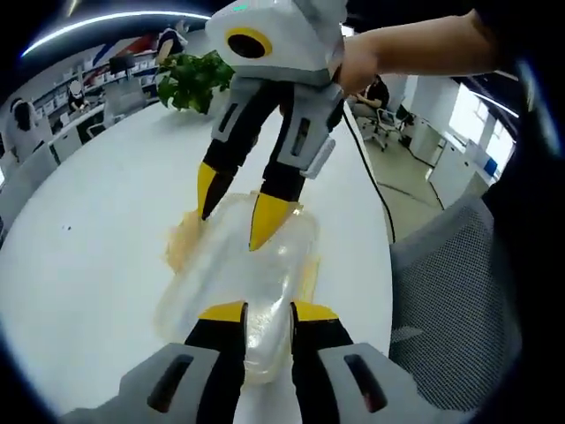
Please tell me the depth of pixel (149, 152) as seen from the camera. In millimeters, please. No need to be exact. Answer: approximately 409 millimeters
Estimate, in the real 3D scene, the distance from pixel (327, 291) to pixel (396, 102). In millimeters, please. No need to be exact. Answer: approximately 3011 millimeters
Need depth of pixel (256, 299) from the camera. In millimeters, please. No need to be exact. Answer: approximately 198 millimeters
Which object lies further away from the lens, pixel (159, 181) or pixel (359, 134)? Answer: pixel (359, 134)
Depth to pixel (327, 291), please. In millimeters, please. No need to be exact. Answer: approximately 210 millimeters
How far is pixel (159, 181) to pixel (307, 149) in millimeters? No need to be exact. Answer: approximately 337 millimeters
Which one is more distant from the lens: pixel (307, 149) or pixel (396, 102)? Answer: pixel (396, 102)
